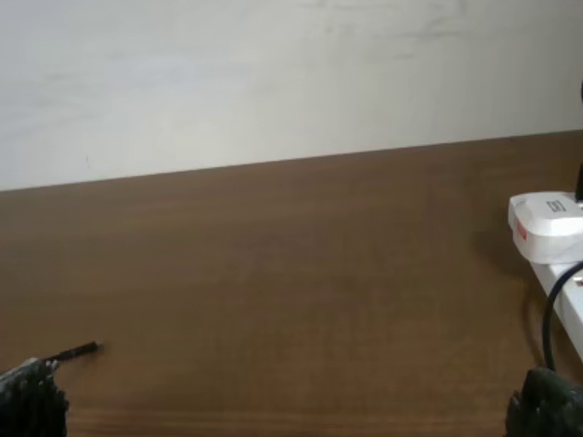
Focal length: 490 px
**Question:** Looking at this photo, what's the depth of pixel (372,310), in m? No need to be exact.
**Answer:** 0.36 m.

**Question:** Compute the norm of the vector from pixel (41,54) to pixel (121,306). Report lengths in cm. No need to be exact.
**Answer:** 36 cm.

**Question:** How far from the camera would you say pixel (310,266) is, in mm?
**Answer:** 420 mm.

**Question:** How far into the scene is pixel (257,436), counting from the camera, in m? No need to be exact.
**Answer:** 0.28 m.

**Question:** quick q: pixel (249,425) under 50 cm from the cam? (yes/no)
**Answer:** Yes.

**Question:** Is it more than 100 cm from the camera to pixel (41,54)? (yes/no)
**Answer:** No.

